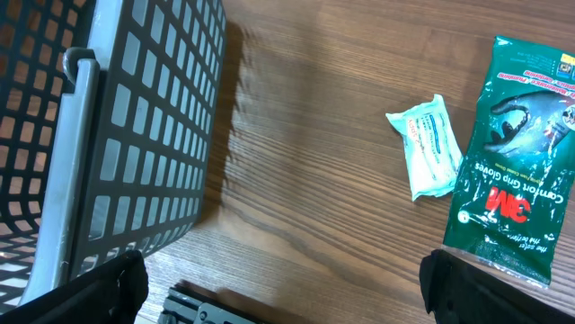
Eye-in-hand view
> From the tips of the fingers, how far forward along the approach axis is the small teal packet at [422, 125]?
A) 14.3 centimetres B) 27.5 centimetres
B
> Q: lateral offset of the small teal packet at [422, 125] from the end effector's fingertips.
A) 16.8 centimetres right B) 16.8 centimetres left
A
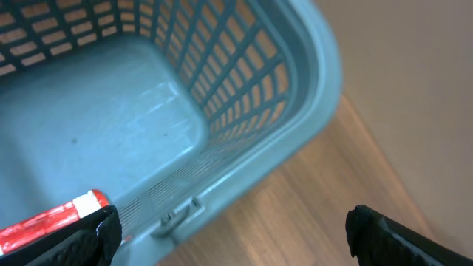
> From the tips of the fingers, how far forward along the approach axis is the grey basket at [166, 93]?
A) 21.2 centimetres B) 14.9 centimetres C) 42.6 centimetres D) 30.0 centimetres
D
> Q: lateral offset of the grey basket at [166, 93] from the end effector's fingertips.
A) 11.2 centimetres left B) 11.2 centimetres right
A
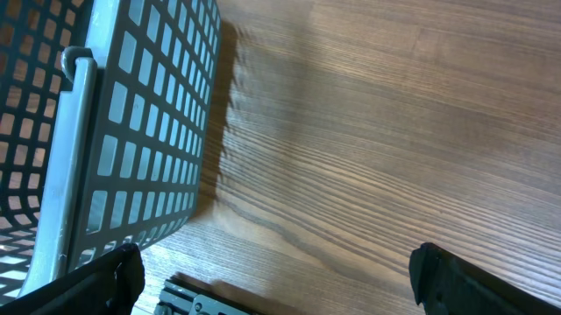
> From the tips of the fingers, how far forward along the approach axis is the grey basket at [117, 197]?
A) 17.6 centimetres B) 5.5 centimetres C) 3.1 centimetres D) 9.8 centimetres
D
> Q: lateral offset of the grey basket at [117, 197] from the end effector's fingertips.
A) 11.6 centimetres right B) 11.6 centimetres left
B
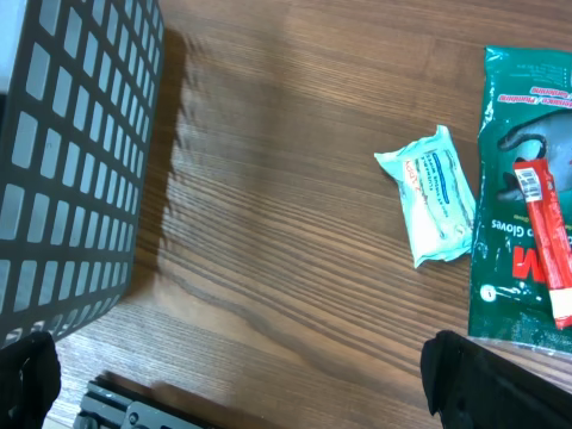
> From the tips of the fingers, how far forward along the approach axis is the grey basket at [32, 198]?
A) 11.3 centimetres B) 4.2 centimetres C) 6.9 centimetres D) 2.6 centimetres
A
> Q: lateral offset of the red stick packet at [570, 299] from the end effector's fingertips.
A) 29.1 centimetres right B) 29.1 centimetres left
A
